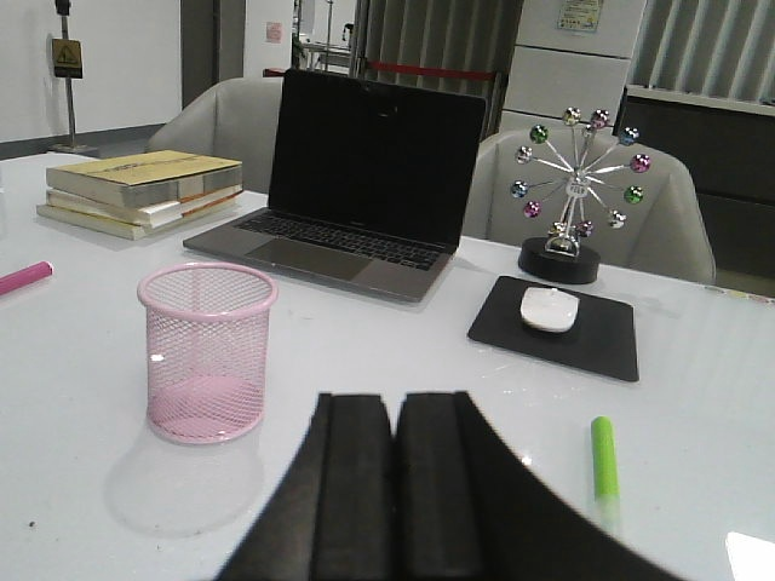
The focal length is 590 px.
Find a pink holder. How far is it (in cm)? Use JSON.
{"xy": [227, 332], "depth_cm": 37.4}
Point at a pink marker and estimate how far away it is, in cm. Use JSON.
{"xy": [39, 271], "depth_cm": 59.6}
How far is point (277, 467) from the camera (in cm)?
39.2
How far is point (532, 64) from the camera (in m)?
3.112
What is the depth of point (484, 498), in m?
0.082
